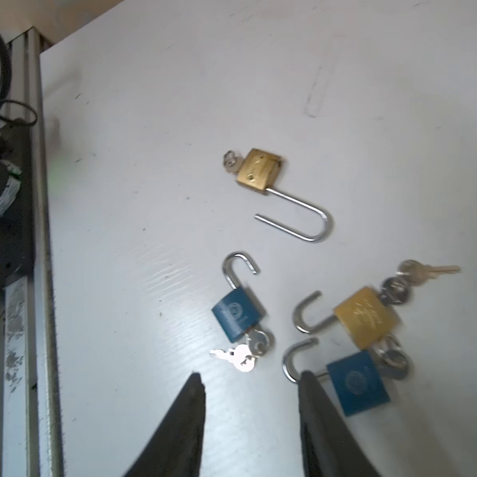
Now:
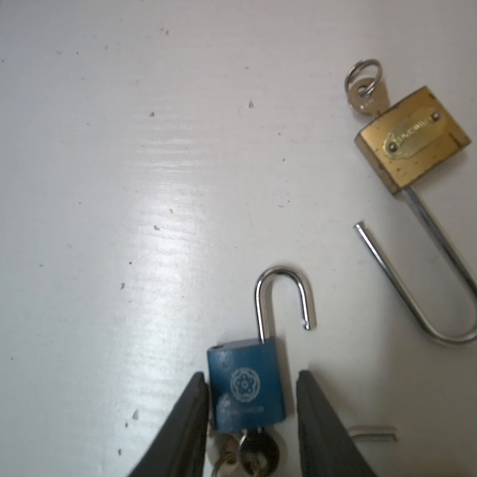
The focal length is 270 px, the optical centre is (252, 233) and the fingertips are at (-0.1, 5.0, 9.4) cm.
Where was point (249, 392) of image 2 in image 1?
[237, 313]
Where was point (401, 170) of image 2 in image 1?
[259, 183]
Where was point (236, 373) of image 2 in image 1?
[228, 308]
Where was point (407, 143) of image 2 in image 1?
[255, 172]
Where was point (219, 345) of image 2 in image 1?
[216, 304]
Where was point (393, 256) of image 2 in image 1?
[278, 218]
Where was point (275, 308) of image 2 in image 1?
[237, 274]
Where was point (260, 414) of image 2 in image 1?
[247, 319]
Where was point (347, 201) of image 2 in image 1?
[247, 209]
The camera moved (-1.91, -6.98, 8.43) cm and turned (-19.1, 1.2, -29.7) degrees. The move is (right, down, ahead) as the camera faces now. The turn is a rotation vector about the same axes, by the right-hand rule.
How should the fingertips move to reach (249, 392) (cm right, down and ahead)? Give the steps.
In image 1: (237, 313)
Lens distortion: small
With the camera's turn undone = (237, 313) rotated by (19.1, -1.2, 29.7) degrees = (218, 206)
Parallax in y = 206 - 392 = -186 px
Pixels from centre = 206 - 233 = -27 px
Depth = (focal length * move down - pixels from centre * move ahead) / parallax = (270 * (-6.98) - (-27) * 8.43) / (-186) = (-1884.6 - (-227.61)) / (-186) = -1656.99 / (-186) = 8.9 cm
Right of the camera: about -0.1 cm
Down from the camera: about 4.9 cm
Offset = (right, down, depth) - fingertips = (-0.1, 4.9, 8.9) - (-0.1, 5.0, 9.4) = (0.0, -0.1, -0.5) cm
Would the fingertips close on that exact spot? yes
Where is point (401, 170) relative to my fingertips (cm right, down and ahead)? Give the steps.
In image 1: (259, 183)
Lens distortion: small
With the camera's turn undone = (259, 183) rotated by (19.1, -1.2, 29.7) degrees = (306, 95)
Parallax in x = 306 - 401 = -95 px
Pixels from centre = 306 - 252 = 54 px
Depth = (focal length * move right - pixels from centre * move ahead) / parallax = (270 * (-1.91) - 54 * 8.43) / (-95) = (-515.7 - 455.22) / (-95) = -970.92 / (-95) = 10.2 cm
Right of the camera: about 5.6 cm
Down from the camera: about -2.2 cm
Offset = (right, down, depth) - fingertips = (5.6, -2.2, 10.2) - (-0.1, 5.0, 9.4) = (5.7, -7.2, 0.8) cm
Would the fingertips close on that exact spot? no
